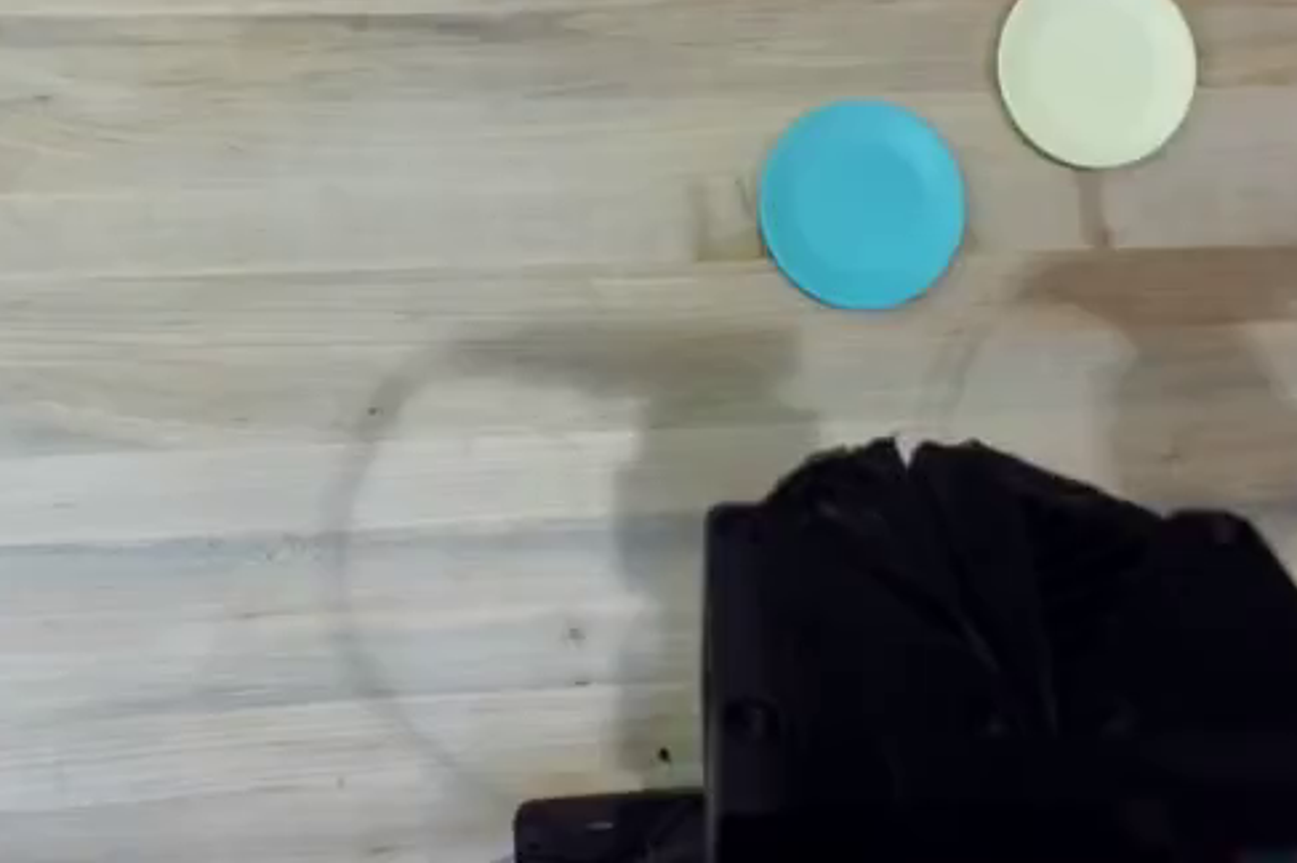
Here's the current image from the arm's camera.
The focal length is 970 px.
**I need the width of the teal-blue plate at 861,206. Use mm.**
About 116 millimeters, judging by the image.

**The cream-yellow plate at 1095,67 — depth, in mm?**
Estimated at 548 millimeters.

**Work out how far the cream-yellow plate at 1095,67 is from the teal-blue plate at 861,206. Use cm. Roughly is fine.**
My estimate is 16 centimeters.

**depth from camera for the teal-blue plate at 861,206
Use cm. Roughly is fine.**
Approximately 54 centimeters.

